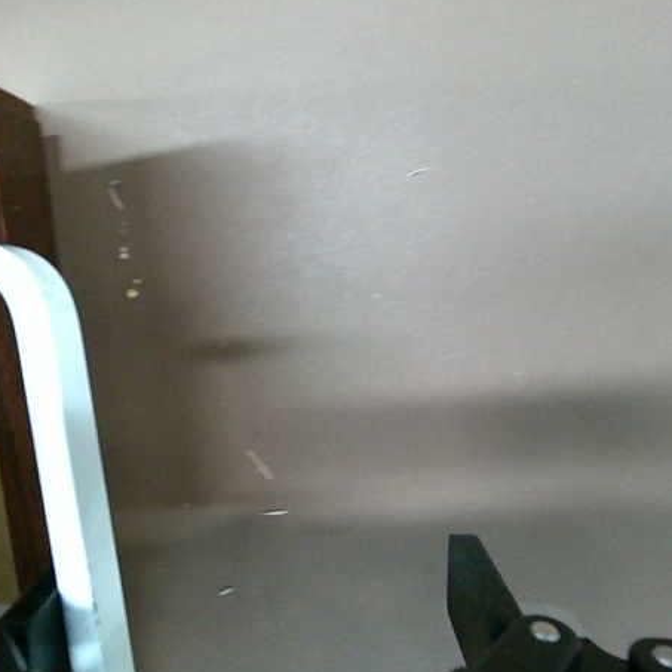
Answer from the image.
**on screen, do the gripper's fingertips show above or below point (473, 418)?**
Below.

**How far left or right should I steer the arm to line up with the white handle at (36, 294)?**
1.9 inches left.

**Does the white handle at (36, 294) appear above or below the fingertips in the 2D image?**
Above.

